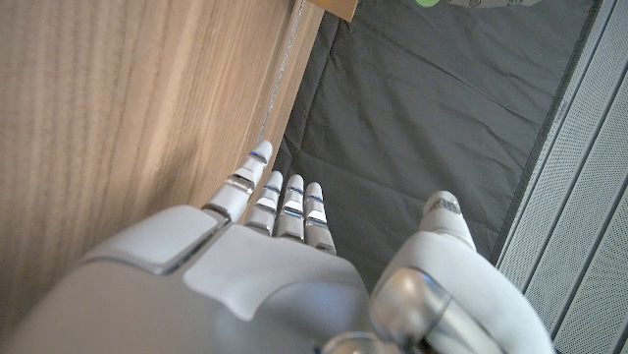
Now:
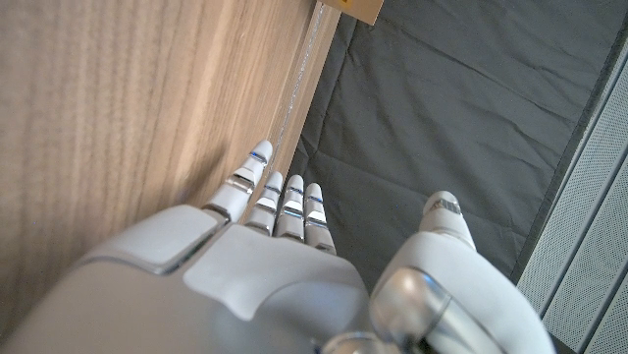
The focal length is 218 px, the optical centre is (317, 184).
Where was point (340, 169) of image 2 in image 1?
[323, 169]
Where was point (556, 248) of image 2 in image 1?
[528, 242]
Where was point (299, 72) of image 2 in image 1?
[279, 72]
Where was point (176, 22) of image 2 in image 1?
[141, 15]
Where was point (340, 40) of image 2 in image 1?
[321, 43]
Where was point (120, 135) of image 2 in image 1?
[83, 121]
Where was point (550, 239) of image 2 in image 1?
[522, 234]
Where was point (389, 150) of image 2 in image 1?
[370, 151]
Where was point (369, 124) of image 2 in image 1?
[351, 125]
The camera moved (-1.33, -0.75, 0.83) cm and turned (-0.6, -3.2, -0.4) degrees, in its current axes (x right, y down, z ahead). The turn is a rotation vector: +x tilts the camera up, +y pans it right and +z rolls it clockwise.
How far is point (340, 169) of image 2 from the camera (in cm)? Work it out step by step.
Match in image 1: (323, 169)
Lens distortion: small
With the camera's turn undone = (323, 169) rotated by (0.6, 3.2, 0.4) degrees = (335, 167)
Parallax in x = 335 − 340 = -5 px, too small to triangulate
Depth by eye ≈ 66.8 cm
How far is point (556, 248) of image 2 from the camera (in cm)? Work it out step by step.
Match in image 1: (528, 242)
Lens distortion: small
With the camera's turn undone = (528, 242) rotated by (0.6, 3.2, 0.4) degrees = (552, 244)
Parallax in x = 552 − 556 = -4 px, too small to triangulate
Depth by eye ≈ 122.2 cm
